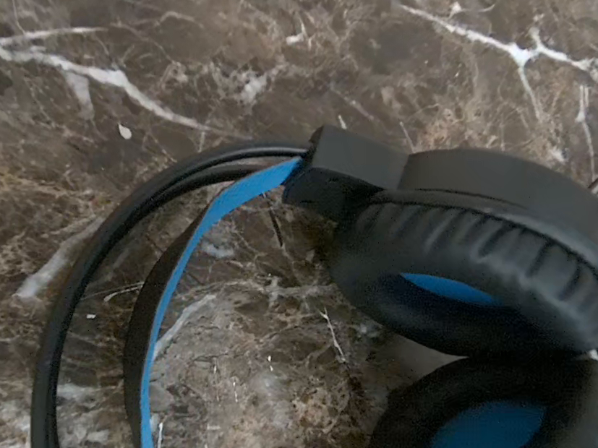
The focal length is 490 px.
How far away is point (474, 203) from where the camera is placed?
0.570ft

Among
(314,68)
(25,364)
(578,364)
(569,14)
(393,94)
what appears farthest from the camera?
(569,14)

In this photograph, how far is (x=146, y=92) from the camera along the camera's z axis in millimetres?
206

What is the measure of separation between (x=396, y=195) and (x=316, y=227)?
0.063 m

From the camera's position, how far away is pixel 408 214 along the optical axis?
0.179 m

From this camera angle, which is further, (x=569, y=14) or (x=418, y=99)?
(x=569, y=14)

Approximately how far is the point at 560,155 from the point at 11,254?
342 mm

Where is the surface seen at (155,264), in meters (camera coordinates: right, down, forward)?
(-0.058, 0.015, 0.187)

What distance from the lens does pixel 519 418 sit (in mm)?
189

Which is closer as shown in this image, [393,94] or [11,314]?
[11,314]

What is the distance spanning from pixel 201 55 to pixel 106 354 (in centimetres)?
13.2

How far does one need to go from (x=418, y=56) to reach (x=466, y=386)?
177 mm

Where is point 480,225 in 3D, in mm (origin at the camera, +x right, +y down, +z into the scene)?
(57, 1, 171)

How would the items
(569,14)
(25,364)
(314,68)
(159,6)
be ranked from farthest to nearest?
1. (569,14)
2. (314,68)
3. (159,6)
4. (25,364)

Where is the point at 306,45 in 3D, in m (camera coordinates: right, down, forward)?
(0.001, -0.085, 0.259)

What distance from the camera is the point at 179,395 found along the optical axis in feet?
0.621

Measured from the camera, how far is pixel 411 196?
182mm

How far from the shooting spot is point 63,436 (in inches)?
6.42

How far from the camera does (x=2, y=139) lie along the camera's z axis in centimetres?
17.0

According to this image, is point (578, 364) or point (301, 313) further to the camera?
point (301, 313)

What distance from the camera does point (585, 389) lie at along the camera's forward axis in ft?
0.588

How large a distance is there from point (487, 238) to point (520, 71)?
0.733 feet

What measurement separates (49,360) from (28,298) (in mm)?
30
